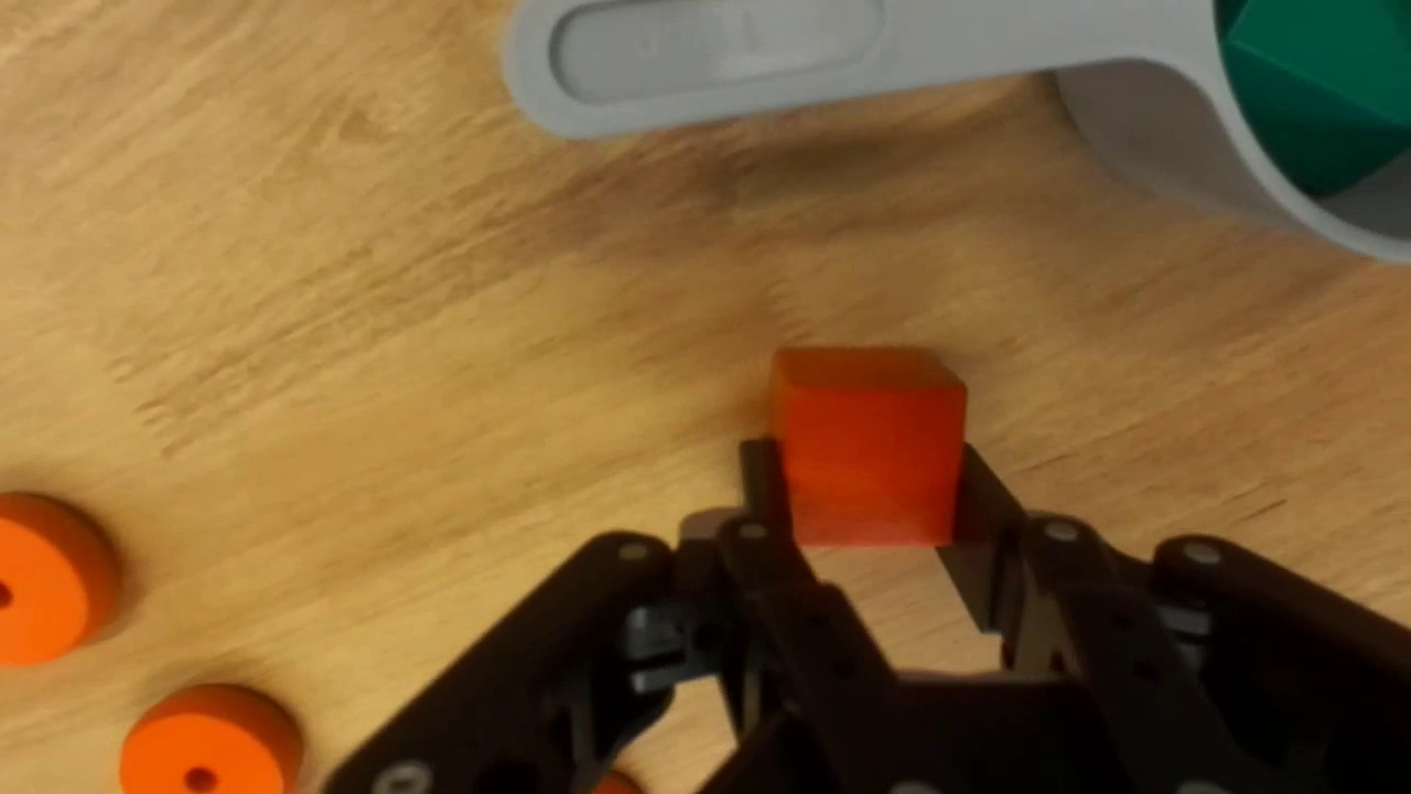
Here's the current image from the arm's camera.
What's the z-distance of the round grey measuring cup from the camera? 0.121 m
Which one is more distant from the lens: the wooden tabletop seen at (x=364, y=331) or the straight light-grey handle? the wooden tabletop
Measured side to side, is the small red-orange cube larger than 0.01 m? yes
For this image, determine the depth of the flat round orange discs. 0.165 m
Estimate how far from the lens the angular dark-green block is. 0.122 m
